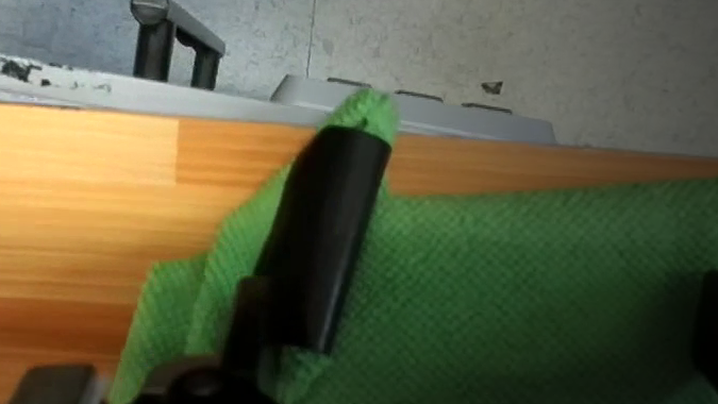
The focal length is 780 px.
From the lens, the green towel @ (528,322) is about 17 centimetres away.
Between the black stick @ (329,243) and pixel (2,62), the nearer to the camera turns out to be the black stick @ (329,243).
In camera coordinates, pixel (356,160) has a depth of 16 centimetres.
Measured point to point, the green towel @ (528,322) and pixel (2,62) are 15 centimetres apart.
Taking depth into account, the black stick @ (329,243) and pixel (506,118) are 16 centimetres apart.
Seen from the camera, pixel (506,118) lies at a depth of 30 centimetres.
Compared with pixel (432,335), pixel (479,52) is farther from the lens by 59 centimetres.
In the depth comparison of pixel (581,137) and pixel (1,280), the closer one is pixel (1,280).
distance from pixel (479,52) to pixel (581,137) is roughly 13 centimetres
